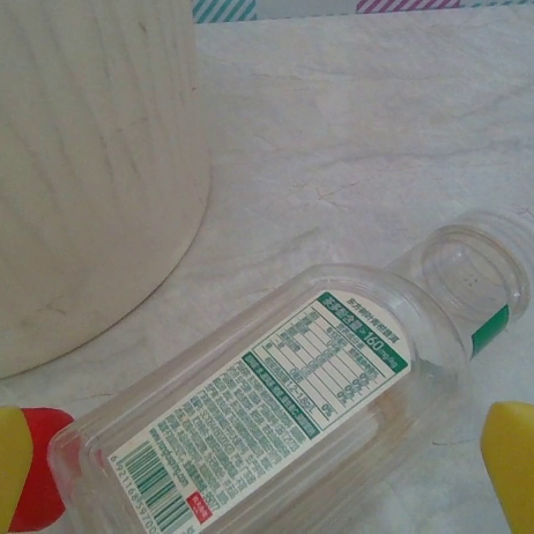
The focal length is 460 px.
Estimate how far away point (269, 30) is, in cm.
36.9
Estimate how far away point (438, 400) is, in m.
0.11
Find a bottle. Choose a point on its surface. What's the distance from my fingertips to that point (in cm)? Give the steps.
Where the fingertips would meet: at (255, 429), depth ≈ 9.3 cm
Bottle: at (259, 432), depth ≈ 10.4 cm
Forward = object depth − fingertip depth = 10.4 − 9.3 = 1.1 cm
Right of the fingertips ≈ 0.1 cm
Down from the fingertips ≈ 0.5 cm
Total distance = √(forward² + right² + down²) = √(1.1² + 0.1² + 0.5²) = 1.2 cm
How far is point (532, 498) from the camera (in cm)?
7.9
